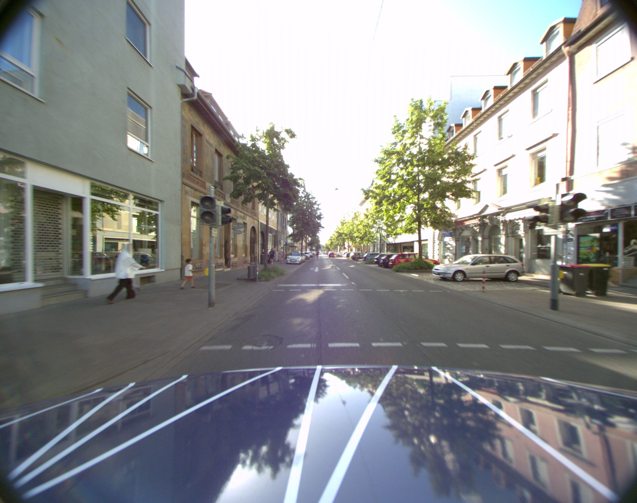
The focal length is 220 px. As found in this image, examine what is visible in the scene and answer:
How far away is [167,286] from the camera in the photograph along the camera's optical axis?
357 inches

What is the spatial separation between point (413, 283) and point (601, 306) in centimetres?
615

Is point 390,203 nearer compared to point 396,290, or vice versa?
point 396,290

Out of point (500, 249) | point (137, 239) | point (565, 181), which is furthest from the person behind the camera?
point (500, 249)

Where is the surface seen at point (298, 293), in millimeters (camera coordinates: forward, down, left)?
(8919, 1586, 863)

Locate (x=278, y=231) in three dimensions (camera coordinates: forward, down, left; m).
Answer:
(33.22, -3.28, 6.15)

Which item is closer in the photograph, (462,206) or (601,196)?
(601,196)

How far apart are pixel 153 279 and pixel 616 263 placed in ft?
61.9

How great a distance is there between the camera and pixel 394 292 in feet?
30.5

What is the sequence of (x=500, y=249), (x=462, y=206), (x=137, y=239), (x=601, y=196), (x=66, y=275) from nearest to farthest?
1. (x=66, y=275)
2. (x=137, y=239)
3. (x=601, y=196)
4. (x=500, y=249)
5. (x=462, y=206)

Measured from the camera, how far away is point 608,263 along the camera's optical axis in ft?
34.2

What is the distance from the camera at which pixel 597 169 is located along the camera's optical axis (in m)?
10.2

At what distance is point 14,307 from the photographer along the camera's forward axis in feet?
15.1

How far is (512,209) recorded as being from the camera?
1449 cm

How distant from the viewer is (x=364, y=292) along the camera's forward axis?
361 inches

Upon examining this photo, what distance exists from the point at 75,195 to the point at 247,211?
1365cm

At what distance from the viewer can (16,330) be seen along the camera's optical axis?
4163 millimetres

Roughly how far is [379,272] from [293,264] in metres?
12.7

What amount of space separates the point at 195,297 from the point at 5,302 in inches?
147

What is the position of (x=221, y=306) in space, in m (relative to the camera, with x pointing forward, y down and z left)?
(6.70, 1.57, 2.95)

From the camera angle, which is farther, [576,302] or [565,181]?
[565,181]

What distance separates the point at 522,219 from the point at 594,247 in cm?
405

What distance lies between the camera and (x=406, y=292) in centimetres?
923
